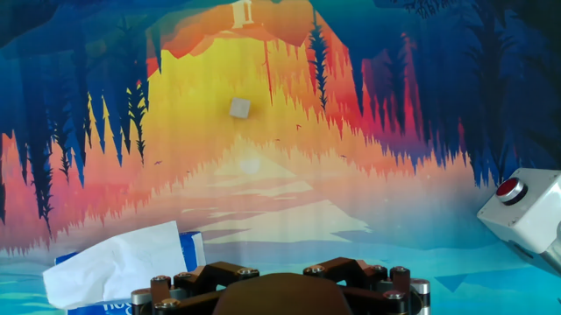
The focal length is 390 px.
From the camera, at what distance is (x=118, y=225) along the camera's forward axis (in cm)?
44.9

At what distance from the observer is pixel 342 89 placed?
449 millimetres

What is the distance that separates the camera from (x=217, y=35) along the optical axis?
445mm

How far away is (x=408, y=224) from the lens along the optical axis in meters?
0.455

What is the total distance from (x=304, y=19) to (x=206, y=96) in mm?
141

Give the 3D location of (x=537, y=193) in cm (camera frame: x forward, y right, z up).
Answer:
(38.7, 24.7, -3.0)

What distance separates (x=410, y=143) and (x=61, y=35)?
0.410 metres

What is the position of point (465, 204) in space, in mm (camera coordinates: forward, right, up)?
(455, 207, -47)

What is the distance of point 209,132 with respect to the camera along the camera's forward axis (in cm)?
44.9

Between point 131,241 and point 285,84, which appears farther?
point 285,84

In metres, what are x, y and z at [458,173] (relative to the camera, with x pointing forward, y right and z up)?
(0.454, 0.199, -0.012)

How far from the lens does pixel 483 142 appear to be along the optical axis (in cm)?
45.3

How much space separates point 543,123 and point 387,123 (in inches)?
7.10

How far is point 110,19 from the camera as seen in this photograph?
443 millimetres

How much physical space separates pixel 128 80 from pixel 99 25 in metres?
0.069

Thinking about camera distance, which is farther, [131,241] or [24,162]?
[24,162]

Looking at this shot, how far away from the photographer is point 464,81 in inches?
17.75

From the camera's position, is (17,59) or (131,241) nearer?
(131,241)

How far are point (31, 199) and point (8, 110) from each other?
4.03 inches

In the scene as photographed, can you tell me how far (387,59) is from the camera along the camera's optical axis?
448 millimetres

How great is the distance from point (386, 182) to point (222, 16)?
264 mm
